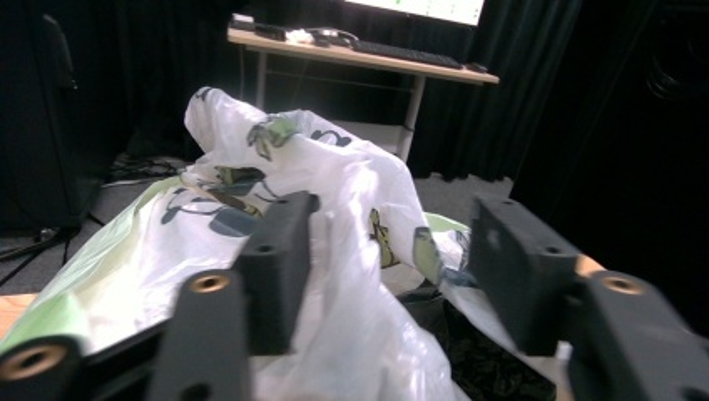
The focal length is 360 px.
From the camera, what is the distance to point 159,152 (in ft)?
5.937

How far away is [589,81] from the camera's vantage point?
115.9cm

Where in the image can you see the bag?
[276,151]

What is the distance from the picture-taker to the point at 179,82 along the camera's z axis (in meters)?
1.671

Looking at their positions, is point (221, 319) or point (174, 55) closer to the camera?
point (221, 319)

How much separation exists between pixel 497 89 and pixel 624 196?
3.720ft

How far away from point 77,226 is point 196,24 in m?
0.955

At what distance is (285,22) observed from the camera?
1.610 m

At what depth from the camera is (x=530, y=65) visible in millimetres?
2062

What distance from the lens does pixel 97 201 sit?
144.5cm

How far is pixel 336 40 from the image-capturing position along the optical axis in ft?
4.474

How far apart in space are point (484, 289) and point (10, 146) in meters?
1.396

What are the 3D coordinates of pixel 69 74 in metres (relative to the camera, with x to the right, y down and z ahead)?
(-0.826, -0.368, 1.039)

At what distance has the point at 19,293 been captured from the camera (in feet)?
3.467

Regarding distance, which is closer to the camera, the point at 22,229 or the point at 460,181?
the point at 22,229

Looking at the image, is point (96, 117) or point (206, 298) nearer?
point (206, 298)

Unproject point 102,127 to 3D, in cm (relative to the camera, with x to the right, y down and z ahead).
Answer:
(-100.5, -29.4, 143.2)

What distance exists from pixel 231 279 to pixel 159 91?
192.4 centimetres
